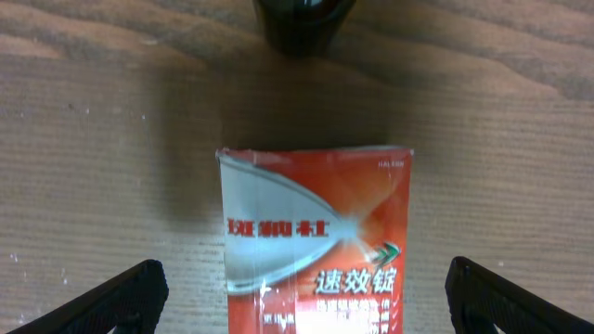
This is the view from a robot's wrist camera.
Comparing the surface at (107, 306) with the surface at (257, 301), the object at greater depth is the surface at (257, 301).
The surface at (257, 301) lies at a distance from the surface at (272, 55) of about 0.10 m.
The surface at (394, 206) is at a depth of 0.10 m.
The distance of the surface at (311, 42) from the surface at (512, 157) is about 0.11 m.
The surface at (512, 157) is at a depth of 0.14 m.
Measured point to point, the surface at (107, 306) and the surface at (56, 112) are 0.10 m apart.
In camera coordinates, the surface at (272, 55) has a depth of 0.13 m.
